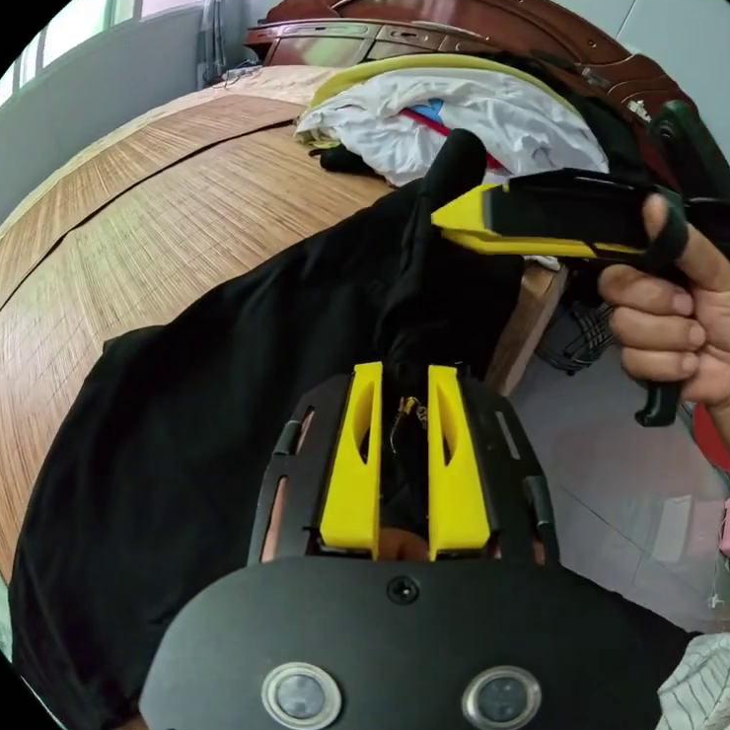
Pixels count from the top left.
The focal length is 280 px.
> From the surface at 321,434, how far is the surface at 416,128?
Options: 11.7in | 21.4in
21.4in
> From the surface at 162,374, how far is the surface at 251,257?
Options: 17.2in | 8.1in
8.1in
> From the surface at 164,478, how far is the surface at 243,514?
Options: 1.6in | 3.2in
3.2in
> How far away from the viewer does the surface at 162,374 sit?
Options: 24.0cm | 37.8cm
24.0cm
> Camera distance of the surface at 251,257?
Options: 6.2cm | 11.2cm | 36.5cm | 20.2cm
36.5cm
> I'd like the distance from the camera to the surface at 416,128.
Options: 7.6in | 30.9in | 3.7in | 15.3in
15.3in
